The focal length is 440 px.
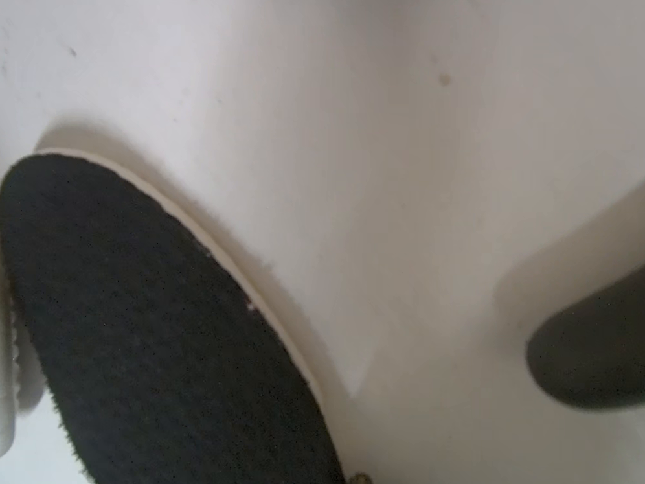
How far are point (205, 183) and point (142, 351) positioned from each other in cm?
4.4

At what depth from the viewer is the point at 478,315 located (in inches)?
3.23

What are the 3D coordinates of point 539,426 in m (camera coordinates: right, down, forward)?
(0.042, 0.033, 0.082)

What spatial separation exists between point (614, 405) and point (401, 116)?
0.055 m

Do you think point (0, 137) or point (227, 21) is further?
point (0, 137)

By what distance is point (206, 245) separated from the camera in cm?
10.0

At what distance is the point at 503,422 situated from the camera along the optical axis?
8.5 cm

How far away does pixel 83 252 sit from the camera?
11.3cm

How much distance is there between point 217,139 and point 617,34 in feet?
0.244

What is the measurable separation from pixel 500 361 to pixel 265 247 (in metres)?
0.054

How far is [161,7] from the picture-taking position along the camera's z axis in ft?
0.317

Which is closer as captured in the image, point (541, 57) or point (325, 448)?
point (541, 57)

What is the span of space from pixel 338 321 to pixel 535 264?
1.62 inches

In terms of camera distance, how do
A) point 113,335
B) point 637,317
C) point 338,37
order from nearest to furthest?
point 637,317 < point 338,37 < point 113,335

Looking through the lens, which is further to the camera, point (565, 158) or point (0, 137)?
point (0, 137)

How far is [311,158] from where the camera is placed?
0.293 ft

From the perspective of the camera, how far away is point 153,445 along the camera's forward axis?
116 millimetres

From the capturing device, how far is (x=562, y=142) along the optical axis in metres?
0.070

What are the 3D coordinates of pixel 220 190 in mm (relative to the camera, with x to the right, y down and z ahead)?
(-23, -11, 100)

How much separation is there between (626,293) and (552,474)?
4.2cm

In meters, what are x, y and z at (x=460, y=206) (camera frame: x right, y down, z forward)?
(0.025, -0.006, 0.079)

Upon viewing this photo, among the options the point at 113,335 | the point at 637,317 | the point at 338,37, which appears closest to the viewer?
the point at 637,317

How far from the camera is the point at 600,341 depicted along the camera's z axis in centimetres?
6.1
